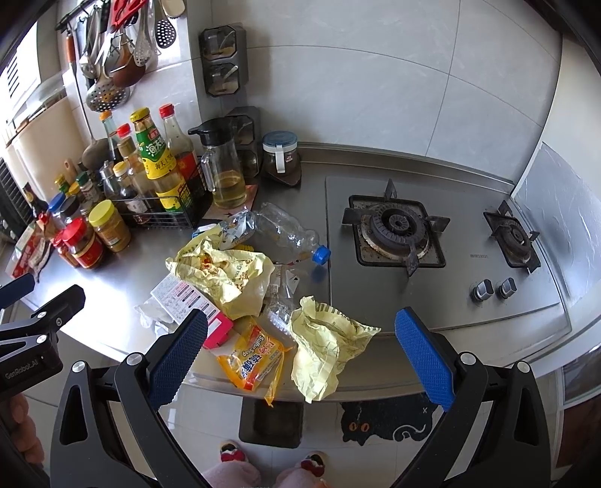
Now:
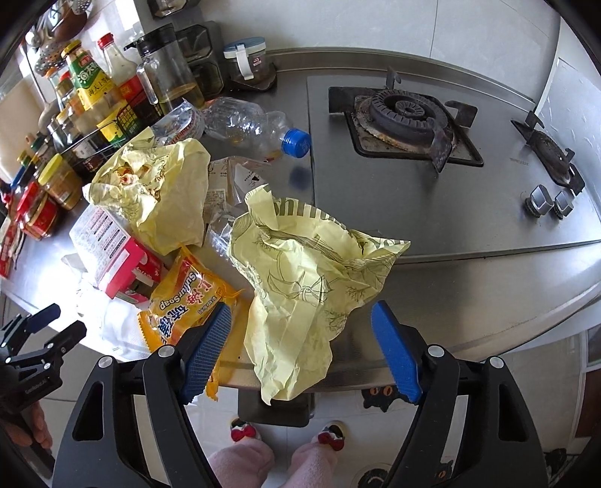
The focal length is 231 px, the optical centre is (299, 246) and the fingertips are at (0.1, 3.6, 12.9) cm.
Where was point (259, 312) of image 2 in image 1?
[301, 359]
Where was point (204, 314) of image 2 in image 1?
[273, 360]
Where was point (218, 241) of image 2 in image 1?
[275, 318]
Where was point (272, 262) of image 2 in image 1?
[312, 335]
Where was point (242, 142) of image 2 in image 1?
[282, 242]
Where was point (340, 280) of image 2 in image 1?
[344, 345]
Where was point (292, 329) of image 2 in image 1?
[325, 368]
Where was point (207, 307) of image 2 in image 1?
[274, 356]
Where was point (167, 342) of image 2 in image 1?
[248, 374]
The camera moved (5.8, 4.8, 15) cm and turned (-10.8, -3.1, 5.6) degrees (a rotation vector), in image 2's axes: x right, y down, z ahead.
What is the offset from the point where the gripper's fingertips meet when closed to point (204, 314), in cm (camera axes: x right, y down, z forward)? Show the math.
Match in image 1: (273, 360)
Lens distortion: too large to triangulate
Depth by eye ≈ 14.6 cm
Right of the camera ≈ -6.6 cm
Down from the camera ≈ 4.7 cm
From the fingertips = (right, down, depth) - fingertips = (-6.6, 4.7, 14.6) - (0.1, 3.6, 12.9) = (-6.7, 1.1, 1.7) cm
Would the fingertips close on that exact spot? no
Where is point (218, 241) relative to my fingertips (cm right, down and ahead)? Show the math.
Match in image 1: (275, 318)
Lens distortion: small
Corrected for the turn = (275, 318) rotated by (10.8, 3.1, -5.6) degrees = (293, 274)
Parallax in x = 293 - 218 = 75 px
Pixels from centre = 293 - 299 = -6 px
Depth = (focal length · move right - pixels from centre · move ahead) / parallax = (231 · 5.8 - (-6) · 15) / 75 = (1339.8 - (-90)) / 75 = 1429.8 / 75 = 19.1 cm
Right of the camera ≈ -7.0 cm
Down from the camera ≈ -0.4 cm
From the fingertips = (right, down, depth) - fingertips = (-7.0, -0.4, 19.1) - (0.1, 3.6, 12.9) = (-7.1, -4.0, 6.2) cm
Would the fingertips close on that exact spot? no
